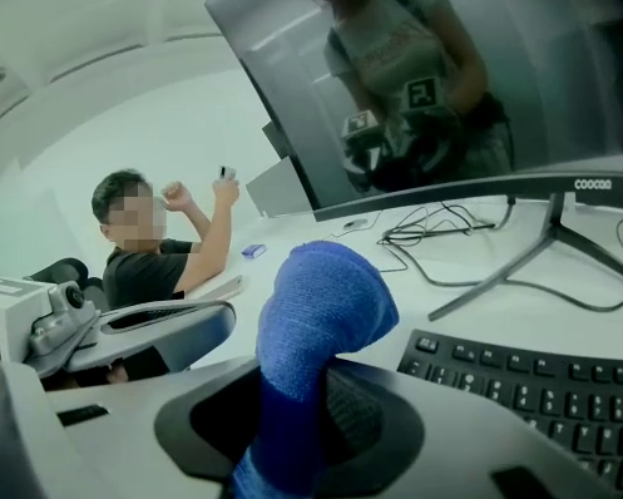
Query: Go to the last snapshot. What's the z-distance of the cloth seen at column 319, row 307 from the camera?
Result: 8.6 cm
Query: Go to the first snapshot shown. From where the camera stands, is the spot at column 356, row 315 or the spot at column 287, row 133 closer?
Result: the spot at column 356, row 315
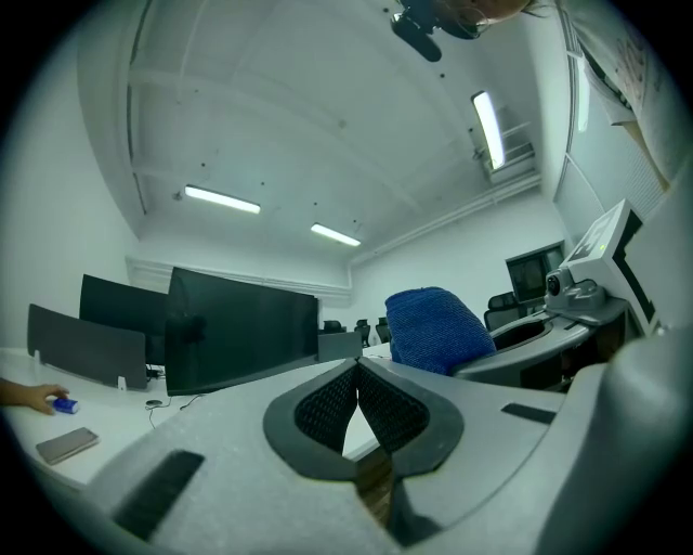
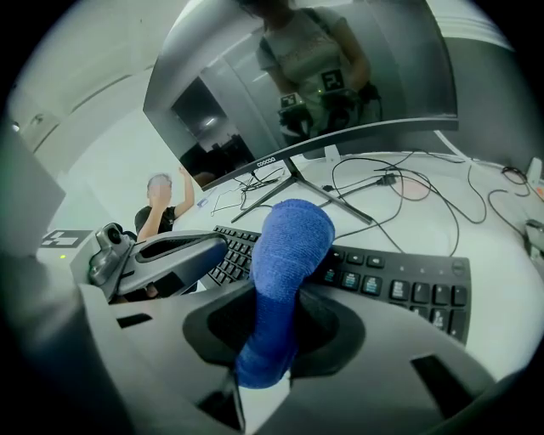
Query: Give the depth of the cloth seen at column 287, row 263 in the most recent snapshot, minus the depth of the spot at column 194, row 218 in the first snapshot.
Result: -58.5 cm
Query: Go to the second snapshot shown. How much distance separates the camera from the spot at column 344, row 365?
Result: 9.7 cm
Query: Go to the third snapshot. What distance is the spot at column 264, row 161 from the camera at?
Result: 23.2 cm
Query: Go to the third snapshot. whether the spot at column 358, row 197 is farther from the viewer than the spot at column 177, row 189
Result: no
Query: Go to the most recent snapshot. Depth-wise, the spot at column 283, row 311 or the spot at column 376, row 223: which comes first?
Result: the spot at column 283, row 311
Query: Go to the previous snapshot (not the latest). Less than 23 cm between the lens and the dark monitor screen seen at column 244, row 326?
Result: no
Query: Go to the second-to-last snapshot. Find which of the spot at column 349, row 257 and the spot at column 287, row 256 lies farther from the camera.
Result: the spot at column 349, row 257
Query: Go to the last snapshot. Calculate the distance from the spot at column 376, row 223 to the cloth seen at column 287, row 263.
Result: 14.7 cm
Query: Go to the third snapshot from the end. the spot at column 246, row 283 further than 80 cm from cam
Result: no
